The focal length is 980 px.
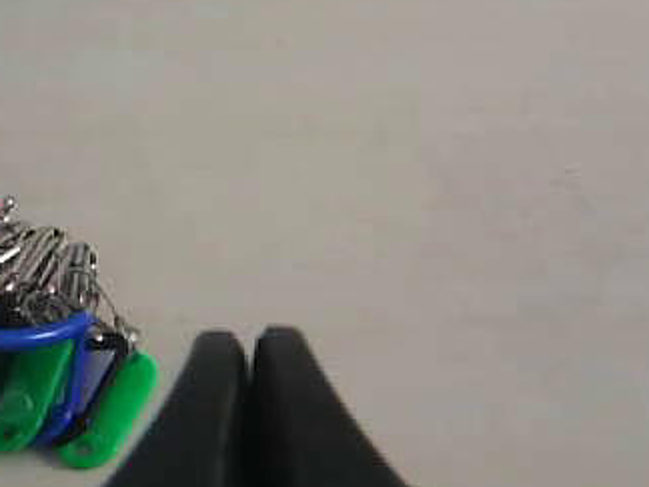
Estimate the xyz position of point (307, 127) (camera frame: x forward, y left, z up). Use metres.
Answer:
(0.467, 0.008, 0.055)

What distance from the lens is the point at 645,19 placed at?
0.564 meters

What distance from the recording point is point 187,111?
18.55 inches

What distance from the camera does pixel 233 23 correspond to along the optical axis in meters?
0.539

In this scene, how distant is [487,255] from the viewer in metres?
0.406

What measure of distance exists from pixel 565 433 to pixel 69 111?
268 mm

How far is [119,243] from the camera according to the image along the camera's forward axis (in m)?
0.398

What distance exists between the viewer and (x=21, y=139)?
44.7 cm

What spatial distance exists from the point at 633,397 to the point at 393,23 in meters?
0.268

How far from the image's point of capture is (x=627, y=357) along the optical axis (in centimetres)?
36.9

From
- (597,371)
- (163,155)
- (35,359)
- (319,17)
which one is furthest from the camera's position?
(319,17)

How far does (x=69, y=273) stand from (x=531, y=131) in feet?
0.757

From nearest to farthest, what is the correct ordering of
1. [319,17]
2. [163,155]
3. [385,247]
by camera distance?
[385,247] < [163,155] < [319,17]

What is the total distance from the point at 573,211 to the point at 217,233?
152mm

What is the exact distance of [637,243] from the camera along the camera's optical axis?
0.417 meters

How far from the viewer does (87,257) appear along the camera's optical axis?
0.378m

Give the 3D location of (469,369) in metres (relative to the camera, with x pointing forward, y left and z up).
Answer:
(0.360, -0.051, -0.044)

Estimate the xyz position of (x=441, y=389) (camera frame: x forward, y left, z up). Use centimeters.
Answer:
(35.2, -4.0, -5.0)

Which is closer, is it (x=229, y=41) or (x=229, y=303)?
(x=229, y=303)

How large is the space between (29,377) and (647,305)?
22.9cm

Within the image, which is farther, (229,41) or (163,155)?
(229,41)

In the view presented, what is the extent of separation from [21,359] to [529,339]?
0.592ft

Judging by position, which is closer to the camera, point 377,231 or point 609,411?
point 609,411
